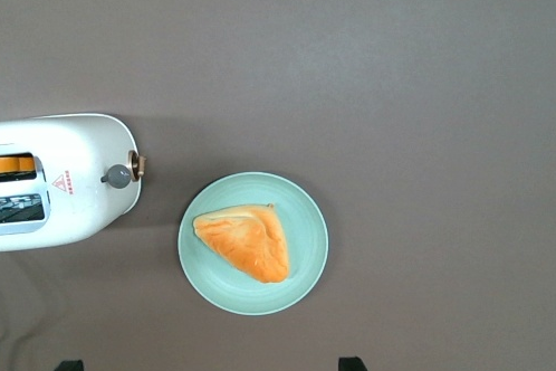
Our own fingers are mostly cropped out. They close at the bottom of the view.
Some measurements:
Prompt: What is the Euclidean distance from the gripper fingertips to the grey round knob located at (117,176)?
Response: about 31.3 cm

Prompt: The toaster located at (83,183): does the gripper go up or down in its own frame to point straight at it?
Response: up

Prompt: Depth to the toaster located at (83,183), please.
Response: about 41.8 cm

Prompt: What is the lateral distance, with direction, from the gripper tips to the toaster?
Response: 14.7 cm left

